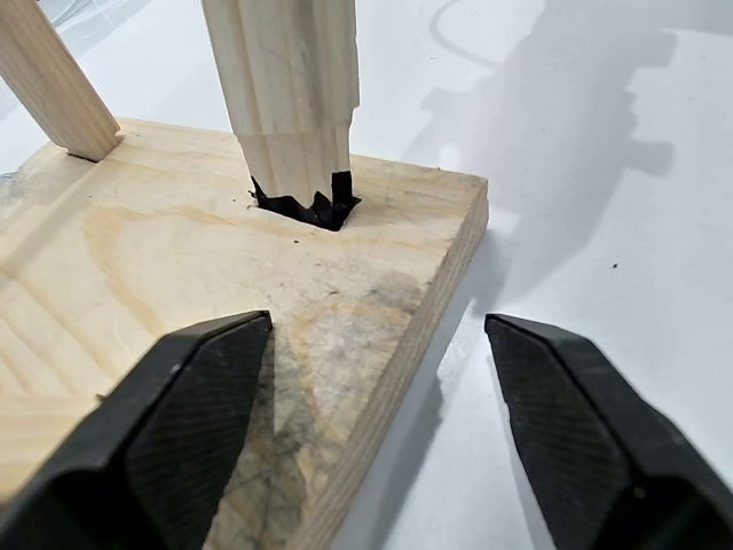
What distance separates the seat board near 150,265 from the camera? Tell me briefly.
Roughly 11.8 cm.
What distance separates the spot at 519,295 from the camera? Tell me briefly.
Roughly 11.8 cm.
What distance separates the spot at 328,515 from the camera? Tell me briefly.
Roughly 7.9 cm.
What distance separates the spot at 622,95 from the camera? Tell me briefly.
Roughly 15.8 cm.
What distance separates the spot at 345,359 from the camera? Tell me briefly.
Roughly 8.8 cm.
